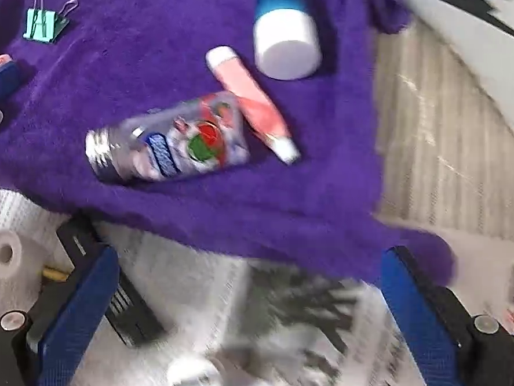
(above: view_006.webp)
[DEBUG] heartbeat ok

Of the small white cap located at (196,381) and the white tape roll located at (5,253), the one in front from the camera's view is the small white cap.
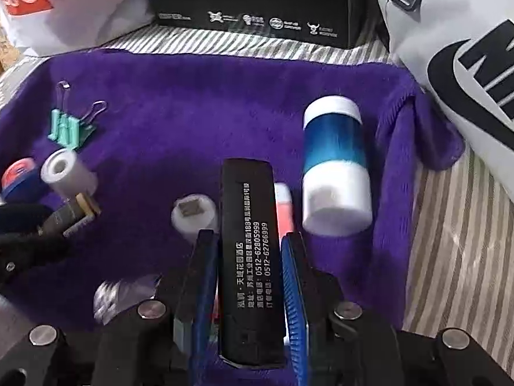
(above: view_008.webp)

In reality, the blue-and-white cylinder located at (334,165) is 0.03 meters wide.
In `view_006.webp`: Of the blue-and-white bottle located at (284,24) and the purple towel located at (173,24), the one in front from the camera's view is the blue-and-white bottle.
